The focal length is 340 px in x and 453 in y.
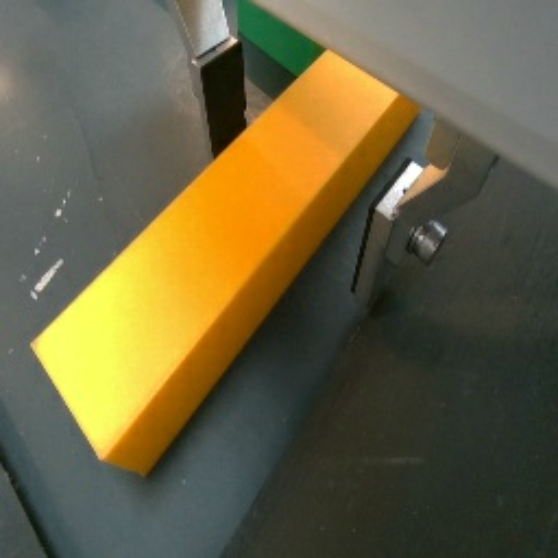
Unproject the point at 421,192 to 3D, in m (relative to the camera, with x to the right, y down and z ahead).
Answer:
(0.040, -0.017, 0.091)

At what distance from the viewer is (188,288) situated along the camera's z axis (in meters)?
0.110

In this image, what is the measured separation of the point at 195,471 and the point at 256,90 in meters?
0.158

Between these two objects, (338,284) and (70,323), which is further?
(338,284)

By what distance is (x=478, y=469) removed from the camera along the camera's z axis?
0.076m

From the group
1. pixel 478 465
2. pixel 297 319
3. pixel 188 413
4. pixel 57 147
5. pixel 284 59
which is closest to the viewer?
pixel 478 465

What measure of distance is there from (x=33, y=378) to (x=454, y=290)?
162 millimetres

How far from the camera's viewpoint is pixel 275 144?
13.3 cm

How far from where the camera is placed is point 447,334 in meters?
0.105

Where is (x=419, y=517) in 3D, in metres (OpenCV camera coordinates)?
(0.034, 0.041, 0.077)

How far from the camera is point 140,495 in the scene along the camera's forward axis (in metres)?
0.121

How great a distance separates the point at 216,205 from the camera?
123 millimetres

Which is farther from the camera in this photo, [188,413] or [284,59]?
[284,59]

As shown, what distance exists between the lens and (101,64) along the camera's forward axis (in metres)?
0.208

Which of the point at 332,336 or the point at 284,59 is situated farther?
the point at 284,59

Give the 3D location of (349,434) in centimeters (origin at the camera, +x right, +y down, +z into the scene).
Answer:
(2.4, 3.6, 10.5)

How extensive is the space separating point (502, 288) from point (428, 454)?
4.7 centimetres

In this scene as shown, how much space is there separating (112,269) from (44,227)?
0.077 m

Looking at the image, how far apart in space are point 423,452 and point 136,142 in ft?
0.569

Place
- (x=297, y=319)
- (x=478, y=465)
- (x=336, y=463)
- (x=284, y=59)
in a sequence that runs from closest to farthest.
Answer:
(x=478, y=465), (x=336, y=463), (x=297, y=319), (x=284, y=59)

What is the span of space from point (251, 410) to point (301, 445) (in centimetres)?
2.5

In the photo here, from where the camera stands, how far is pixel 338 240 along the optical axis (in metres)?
0.162

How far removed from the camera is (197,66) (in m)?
0.135
